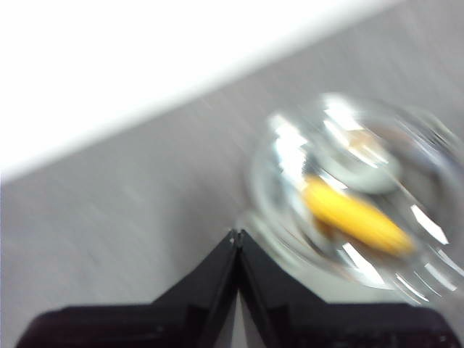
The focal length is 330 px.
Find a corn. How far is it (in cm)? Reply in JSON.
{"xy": [353, 215], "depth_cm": 42.7}
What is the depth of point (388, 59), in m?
0.70
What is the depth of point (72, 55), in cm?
59.2
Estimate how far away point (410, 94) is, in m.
0.63
